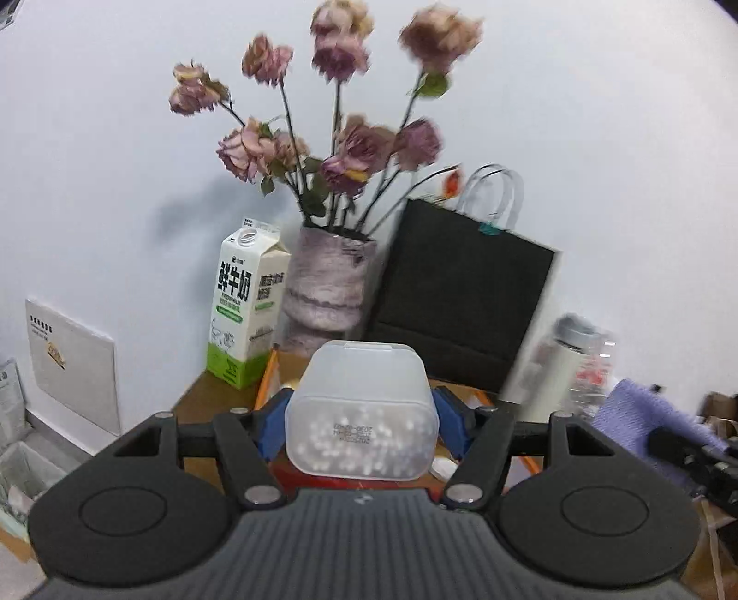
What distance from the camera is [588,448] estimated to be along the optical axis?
76 millimetres

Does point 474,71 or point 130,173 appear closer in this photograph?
point 474,71

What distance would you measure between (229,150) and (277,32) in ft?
1.261

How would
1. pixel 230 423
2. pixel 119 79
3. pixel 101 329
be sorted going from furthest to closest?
pixel 101 329 → pixel 119 79 → pixel 230 423

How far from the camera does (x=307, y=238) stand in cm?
49.7

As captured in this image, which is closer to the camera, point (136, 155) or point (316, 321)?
point (316, 321)

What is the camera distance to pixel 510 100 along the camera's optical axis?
1.694ft

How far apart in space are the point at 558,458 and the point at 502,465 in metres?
0.014

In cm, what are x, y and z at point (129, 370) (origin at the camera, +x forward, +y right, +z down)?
(71.3, -59.8, 15.6)

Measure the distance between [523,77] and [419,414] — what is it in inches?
26.53

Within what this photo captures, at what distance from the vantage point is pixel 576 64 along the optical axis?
475 mm

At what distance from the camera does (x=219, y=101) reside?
0.374 m

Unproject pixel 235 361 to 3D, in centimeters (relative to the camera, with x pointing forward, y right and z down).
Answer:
(45.8, -18.3, 7.4)

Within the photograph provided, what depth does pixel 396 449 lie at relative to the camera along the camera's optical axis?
11.8cm

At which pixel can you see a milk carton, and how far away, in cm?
[245, 309], 43.3 cm

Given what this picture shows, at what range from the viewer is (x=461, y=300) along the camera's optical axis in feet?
1.727

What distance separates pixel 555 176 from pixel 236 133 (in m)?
0.558

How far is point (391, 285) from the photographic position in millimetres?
518
